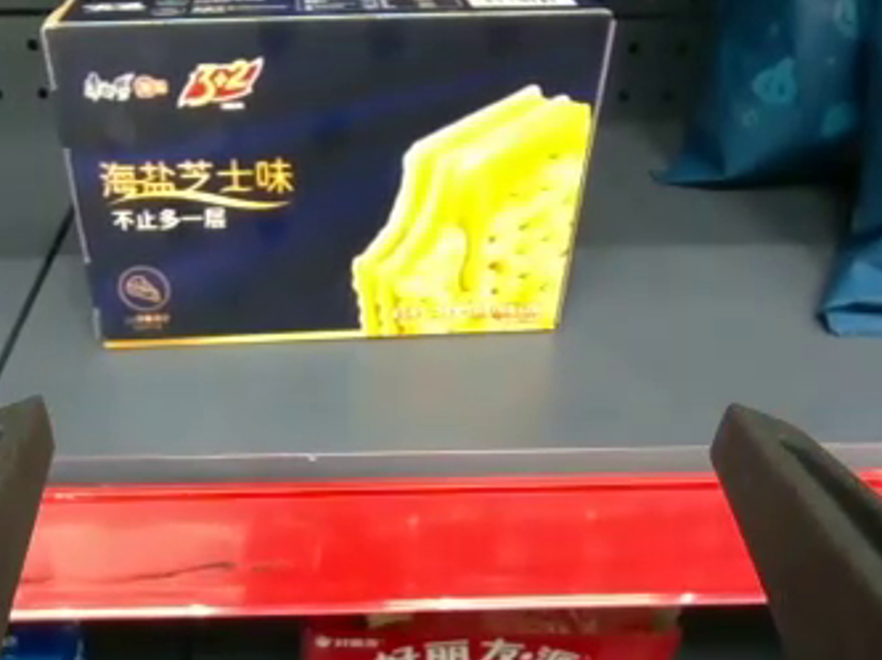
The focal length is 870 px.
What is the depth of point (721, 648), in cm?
70.2
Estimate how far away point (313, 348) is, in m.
0.312
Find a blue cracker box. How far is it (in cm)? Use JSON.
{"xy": [327, 170], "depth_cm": 27.8}
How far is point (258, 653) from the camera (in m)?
0.701
